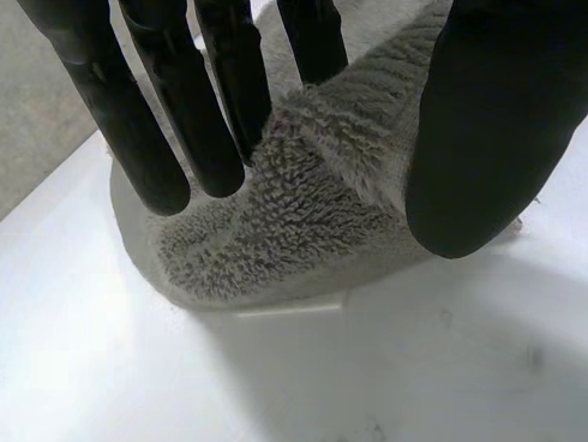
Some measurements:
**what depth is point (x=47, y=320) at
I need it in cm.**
About 29 cm.

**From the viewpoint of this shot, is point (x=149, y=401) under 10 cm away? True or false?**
False.

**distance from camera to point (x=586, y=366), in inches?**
About 4 in from the camera.

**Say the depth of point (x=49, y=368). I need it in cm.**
It's roughly 25 cm from the lens.

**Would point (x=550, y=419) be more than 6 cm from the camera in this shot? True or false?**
True.

